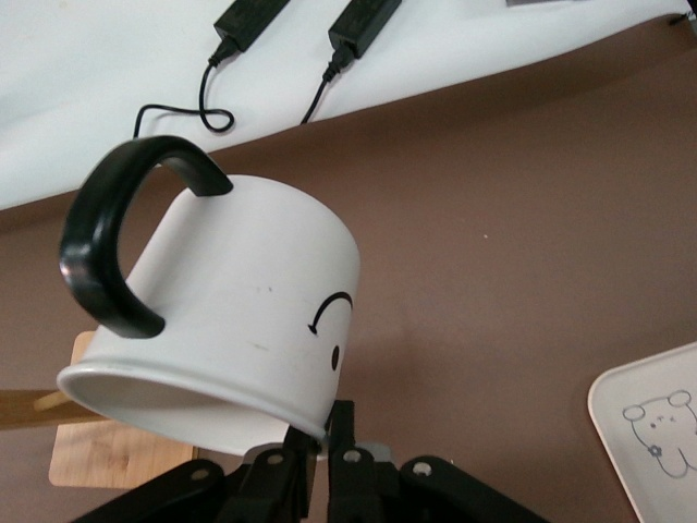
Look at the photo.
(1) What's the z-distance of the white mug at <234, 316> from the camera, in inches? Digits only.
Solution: 5
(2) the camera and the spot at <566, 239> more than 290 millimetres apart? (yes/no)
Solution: Yes.
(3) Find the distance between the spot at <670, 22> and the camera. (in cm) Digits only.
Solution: 48
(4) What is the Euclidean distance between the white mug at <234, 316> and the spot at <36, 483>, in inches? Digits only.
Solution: 20
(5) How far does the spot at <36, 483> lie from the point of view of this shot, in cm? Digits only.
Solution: 45
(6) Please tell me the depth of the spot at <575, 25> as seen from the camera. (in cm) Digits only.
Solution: 51
